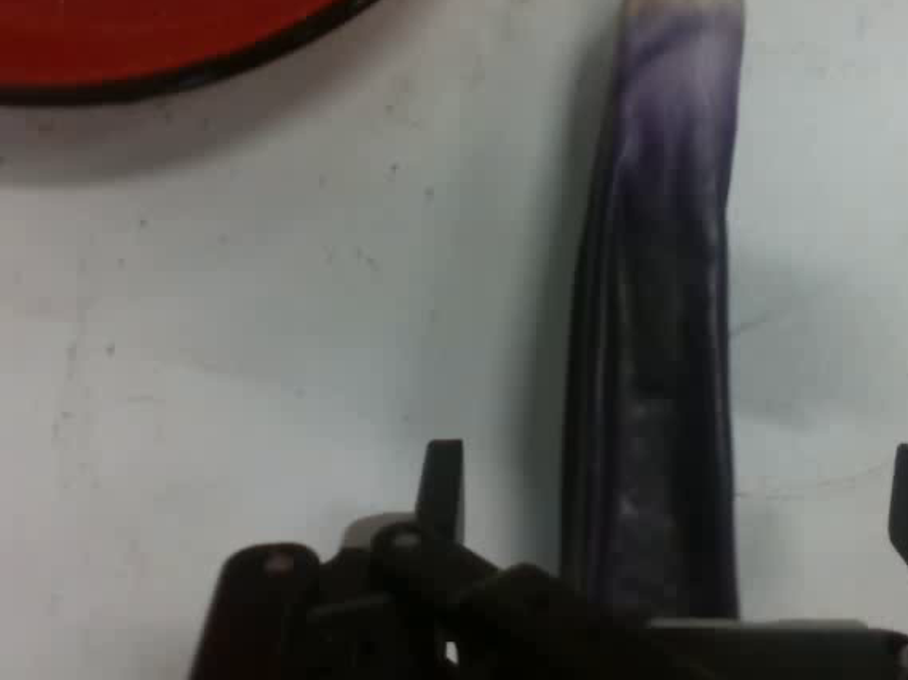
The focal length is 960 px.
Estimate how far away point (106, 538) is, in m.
0.235
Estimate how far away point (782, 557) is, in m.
0.230
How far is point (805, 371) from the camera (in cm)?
23.3
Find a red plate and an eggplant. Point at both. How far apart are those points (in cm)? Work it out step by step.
Red plate: at (125, 5), depth ~ 23.7 cm
Eggplant: at (647, 548), depth ~ 20.0 cm
Difference in the image plane ~ 17.3 cm
Depth difference = 23.7 - 20.0 = 3.7 cm
Straight-line distance = sqrt(difference in the image plane**2 + depth difference**2) = sqrt(17.3**2 + 3.7**2) = 17.7 cm
